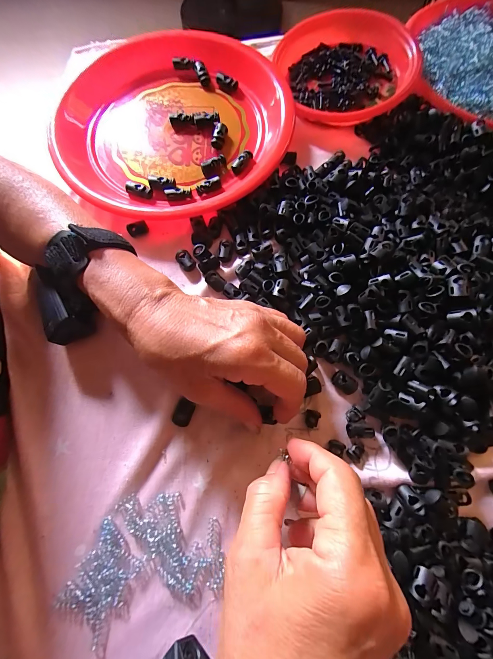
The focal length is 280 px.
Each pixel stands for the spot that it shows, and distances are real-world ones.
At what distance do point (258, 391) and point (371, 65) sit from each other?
390mm

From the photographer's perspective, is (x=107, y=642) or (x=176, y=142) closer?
(x=107, y=642)

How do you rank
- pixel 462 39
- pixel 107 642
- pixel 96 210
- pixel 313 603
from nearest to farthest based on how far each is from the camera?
pixel 313 603 → pixel 107 642 → pixel 96 210 → pixel 462 39

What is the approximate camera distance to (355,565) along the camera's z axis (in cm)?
11.7

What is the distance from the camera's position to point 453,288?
228 millimetres

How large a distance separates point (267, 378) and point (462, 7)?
1.669 feet

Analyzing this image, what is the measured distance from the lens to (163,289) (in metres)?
0.204

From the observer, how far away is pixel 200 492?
22.6 centimetres

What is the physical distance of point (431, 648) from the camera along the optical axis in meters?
0.185

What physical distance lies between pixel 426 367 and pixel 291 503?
141 mm

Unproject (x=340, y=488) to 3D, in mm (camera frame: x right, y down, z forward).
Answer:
(47, 79, 143)

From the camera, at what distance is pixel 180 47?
0.327 meters

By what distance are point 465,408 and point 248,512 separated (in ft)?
0.583

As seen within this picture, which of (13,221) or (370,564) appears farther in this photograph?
(13,221)

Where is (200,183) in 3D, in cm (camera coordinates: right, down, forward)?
(-4.9, -15.8, 29.9)

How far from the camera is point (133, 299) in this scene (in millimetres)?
192

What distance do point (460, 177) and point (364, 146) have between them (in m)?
0.104

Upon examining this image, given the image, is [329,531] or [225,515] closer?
[329,531]

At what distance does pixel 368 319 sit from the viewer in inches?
9.27

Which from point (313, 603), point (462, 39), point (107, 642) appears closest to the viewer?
point (313, 603)

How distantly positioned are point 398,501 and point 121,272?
0.863ft

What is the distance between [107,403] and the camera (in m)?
0.246

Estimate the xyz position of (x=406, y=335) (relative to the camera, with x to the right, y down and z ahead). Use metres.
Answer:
(0.130, 0.005, 0.228)
